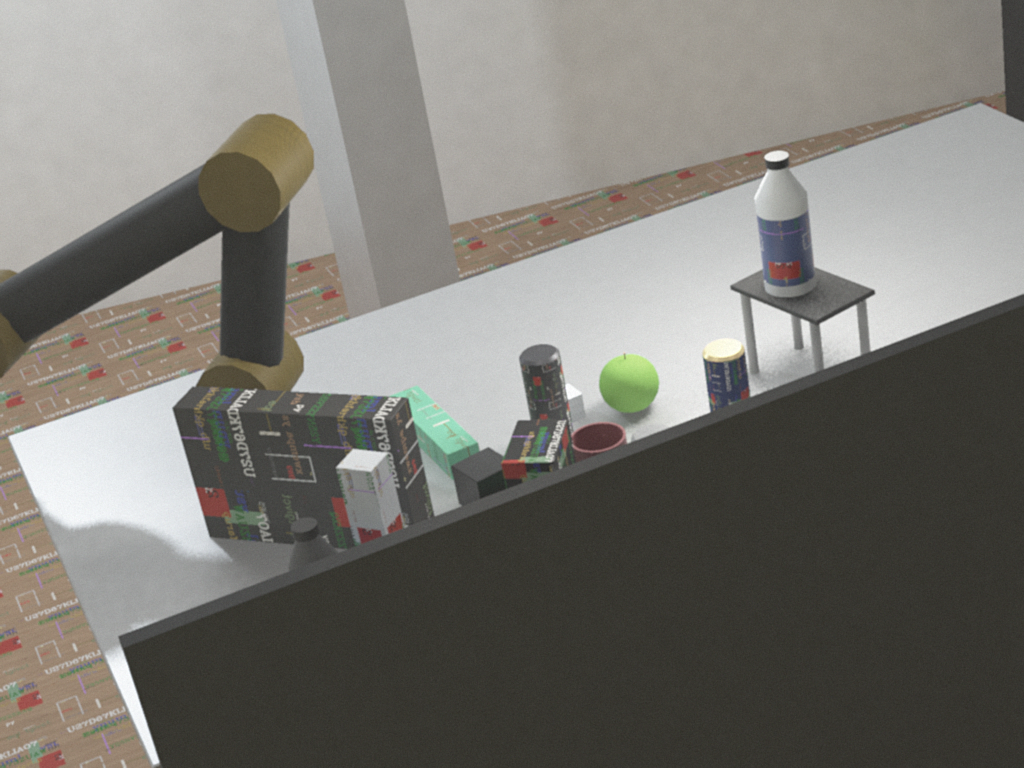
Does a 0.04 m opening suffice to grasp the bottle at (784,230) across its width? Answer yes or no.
No

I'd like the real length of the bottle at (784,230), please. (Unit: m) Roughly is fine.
0.2

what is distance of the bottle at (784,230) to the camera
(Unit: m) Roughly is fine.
2.5

